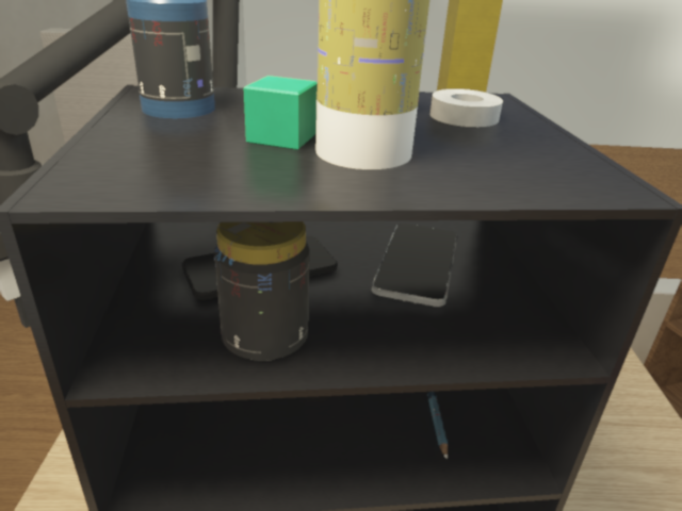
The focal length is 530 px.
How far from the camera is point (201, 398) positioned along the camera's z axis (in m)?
0.394

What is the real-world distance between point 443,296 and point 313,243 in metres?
0.158

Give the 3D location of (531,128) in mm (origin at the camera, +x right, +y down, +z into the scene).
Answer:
(181, -121, 502)

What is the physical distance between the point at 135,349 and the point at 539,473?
40.0 cm

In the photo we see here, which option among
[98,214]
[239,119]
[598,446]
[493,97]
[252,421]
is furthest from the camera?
[598,446]

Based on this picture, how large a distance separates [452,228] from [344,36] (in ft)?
1.128

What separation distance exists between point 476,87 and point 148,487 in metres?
2.358

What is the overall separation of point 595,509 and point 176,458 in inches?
26.59

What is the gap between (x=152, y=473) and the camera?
50.3cm

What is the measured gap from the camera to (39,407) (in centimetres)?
205.2

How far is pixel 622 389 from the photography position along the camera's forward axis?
1071mm

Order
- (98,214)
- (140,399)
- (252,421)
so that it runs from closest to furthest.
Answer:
(98,214) → (140,399) → (252,421)

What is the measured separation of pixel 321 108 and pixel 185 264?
0.232 metres

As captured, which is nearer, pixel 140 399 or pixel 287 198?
pixel 287 198

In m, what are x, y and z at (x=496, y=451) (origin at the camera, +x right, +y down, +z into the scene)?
(0.159, 0.202, 0.543)

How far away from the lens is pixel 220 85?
88.5 cm

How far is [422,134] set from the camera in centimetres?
46.9

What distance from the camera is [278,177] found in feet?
1.210

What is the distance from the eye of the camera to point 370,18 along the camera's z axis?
338 millimetres

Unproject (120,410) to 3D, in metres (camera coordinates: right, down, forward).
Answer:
(-0.213, 0.150, 0.513)

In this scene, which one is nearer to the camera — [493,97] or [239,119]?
[239,119]

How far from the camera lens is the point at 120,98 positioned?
52.7 centimetres

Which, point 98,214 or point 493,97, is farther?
point 493,97
